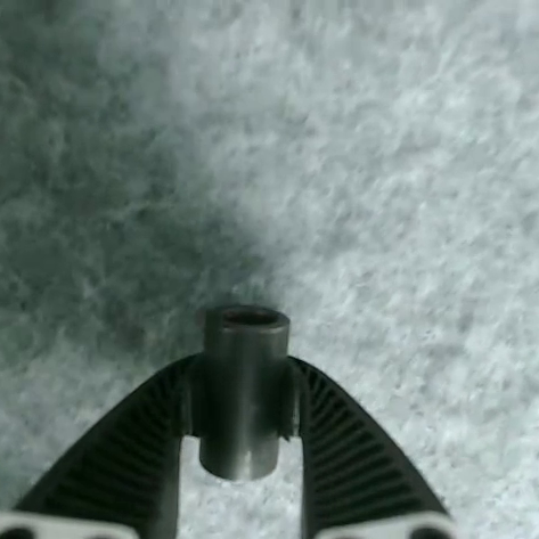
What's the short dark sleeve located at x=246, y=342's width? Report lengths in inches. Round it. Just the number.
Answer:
1
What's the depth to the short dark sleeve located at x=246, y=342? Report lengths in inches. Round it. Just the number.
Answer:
4
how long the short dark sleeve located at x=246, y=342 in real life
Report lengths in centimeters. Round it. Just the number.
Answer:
4
